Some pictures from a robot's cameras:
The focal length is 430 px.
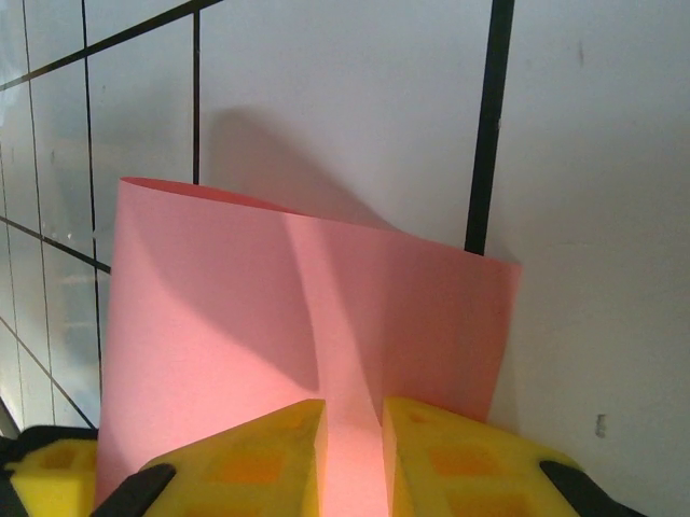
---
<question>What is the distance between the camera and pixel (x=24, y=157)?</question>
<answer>Approximately 29.0 cm.</answer>
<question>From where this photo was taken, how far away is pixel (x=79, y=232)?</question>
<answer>Approximately 22.7 cm.</answer>
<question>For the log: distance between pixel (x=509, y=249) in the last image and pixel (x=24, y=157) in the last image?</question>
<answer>Approximately 33.7 cm.</answer>
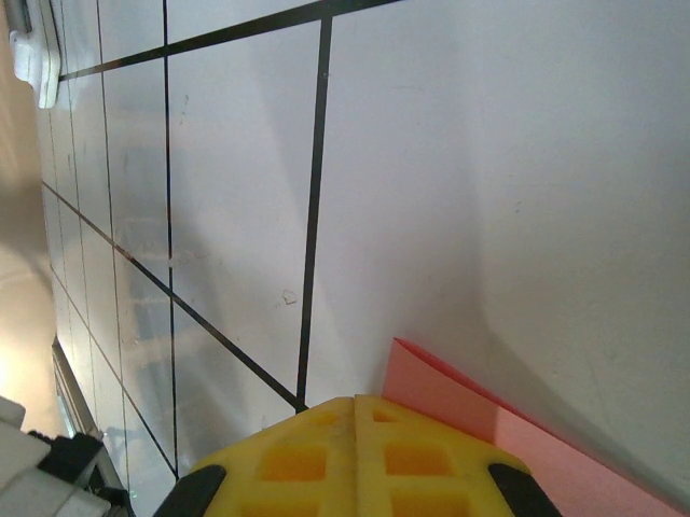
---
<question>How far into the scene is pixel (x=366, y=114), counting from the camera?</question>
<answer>Approximately 8.7 cm.</answer>
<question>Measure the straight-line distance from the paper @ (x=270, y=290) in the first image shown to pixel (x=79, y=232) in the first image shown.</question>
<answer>Approximately 18.3 cm.</answer>
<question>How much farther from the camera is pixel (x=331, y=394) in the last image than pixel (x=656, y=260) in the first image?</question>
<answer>4.7 cm.</answer>
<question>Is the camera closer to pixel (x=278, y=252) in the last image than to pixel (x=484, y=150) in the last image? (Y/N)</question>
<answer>N.</answer>
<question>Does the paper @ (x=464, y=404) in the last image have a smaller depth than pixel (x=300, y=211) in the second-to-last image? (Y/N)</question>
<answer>Y.</answer>
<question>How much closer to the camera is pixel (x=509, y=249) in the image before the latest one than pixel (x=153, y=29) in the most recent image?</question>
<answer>9.7 cm.</answer>
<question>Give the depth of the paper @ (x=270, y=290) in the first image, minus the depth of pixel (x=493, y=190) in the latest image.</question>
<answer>2.8 cm.</answer>
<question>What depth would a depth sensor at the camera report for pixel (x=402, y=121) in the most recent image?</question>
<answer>Approximately 8.1 cm.</answer>
